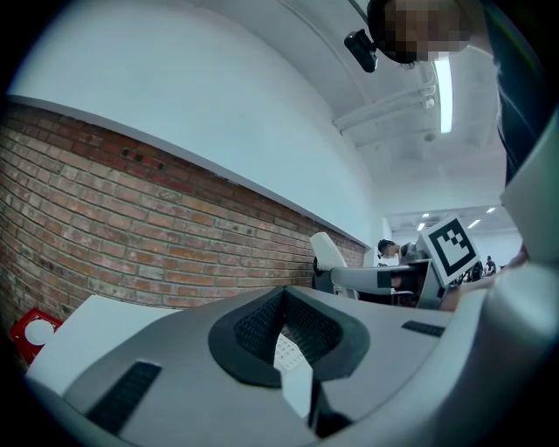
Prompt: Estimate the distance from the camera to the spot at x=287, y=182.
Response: 776 millimeters or so.

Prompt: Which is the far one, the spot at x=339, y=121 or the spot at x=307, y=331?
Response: The spot at x=339, y=121 is further away.

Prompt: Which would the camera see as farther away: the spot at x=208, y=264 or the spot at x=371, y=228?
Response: The spot at x=371, y=228 is the farther one.

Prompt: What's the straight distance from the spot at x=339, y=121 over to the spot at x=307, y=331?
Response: 1995 millimeters or so.

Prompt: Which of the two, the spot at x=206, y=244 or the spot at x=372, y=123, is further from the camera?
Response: It's the spot at x=372, y=123.

